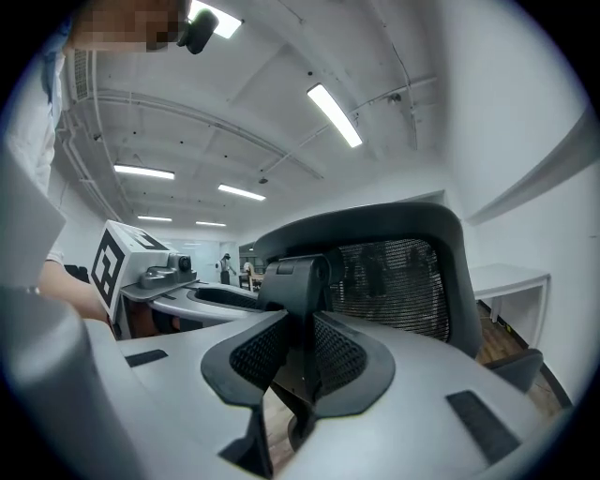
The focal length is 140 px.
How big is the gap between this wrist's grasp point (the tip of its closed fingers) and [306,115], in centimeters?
277.5

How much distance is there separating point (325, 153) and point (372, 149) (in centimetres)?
99.8

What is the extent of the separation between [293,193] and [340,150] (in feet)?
7.050

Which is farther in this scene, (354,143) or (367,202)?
(367,202)

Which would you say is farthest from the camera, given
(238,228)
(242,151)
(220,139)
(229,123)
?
(238,228)

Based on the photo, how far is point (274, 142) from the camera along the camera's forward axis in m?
2.367

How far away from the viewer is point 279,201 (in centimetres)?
498.4

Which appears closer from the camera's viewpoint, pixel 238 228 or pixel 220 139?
pixel 220 139

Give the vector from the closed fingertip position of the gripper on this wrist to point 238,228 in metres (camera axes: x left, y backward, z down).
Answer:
(2.734, -5.673, -0.688)

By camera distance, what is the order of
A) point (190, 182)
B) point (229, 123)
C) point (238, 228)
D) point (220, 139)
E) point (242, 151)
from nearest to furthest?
point (229, 123) → point (220, 139) → point (242, 151) → point (190, 182) → point (238, 228)

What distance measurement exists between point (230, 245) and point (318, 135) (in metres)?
5.153

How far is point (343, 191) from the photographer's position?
10.925 ft

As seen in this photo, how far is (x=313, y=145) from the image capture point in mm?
2570

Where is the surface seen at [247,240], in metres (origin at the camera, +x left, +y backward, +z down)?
(2.480, -6.117, -0.113)

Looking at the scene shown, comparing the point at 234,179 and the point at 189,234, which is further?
the point at 189,234

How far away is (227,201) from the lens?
4852mm

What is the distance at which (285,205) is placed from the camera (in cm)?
476.7

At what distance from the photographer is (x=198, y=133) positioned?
6.332 ft

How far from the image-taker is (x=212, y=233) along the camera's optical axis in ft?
17.053

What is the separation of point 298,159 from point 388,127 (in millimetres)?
1962

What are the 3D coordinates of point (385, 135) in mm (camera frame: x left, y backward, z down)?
(-1589, -2078, -2049)

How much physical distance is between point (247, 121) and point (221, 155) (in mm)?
1268

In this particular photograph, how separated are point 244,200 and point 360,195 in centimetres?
403.9

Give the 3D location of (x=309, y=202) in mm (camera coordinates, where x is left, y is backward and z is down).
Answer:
(-223, -4045, -1172)

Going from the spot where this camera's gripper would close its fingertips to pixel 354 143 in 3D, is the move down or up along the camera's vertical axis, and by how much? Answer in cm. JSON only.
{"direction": "up", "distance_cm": 159.2}

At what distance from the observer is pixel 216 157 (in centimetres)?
271.6

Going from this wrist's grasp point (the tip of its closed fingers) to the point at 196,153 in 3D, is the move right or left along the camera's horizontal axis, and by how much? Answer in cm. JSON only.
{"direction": "left", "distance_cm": 234.0}
